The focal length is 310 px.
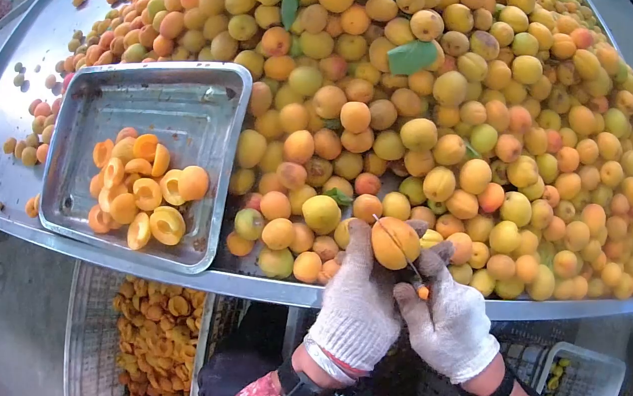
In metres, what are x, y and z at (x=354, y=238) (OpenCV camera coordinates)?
(0.033, 0.035, 0.262)

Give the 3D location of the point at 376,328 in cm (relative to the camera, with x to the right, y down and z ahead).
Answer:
(4.9, 11.0, 23.9)

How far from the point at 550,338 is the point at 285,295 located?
2.994 feet

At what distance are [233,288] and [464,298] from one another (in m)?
0.245

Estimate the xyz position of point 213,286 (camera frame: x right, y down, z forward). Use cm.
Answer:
(-12.1, 9.9, 33.1)

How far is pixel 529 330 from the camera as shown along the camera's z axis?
2.352ft

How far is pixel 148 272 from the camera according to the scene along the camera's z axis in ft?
1.095

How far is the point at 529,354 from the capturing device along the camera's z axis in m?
0.523

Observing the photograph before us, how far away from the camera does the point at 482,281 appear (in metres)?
0.343

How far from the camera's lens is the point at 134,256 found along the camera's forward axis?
33.1 centimetres

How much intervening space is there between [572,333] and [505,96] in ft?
2.866

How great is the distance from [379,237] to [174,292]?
604 mm

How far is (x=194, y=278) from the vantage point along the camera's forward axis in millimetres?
332

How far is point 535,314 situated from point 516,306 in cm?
3.8

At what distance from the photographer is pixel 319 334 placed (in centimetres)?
24.3

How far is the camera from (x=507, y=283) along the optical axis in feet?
1.092

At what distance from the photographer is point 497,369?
0.227 metres
